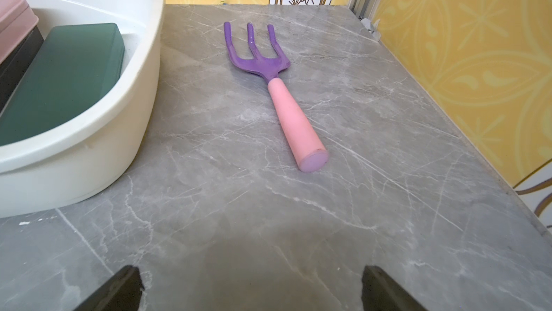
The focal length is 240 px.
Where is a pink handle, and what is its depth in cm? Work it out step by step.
Pixel: (308, 151)
Opposite edges: (283, 131), (306, 117)
Apparent size = √((306 - 283)² + (131 - 117)²) = 27 px
Real size ≈ 2.3 cm
Depth = focal length · real size / apparent size = 240 · 2.3 / 27 = 20.4 cm
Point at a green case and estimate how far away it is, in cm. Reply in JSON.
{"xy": [72, 72], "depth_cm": 21.9}
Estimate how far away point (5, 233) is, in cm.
15.9
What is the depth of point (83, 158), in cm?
13.5
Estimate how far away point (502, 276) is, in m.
0.165
